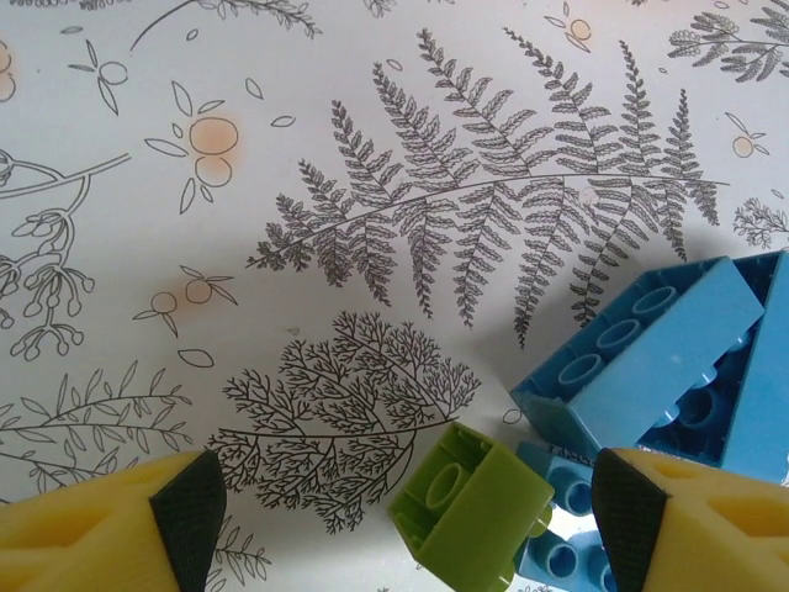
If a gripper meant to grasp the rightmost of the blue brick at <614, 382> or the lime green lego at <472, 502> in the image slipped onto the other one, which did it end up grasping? the lime green lego
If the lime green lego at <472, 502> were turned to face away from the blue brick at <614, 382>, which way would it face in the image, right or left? left
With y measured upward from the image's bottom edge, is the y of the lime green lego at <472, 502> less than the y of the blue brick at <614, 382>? yes
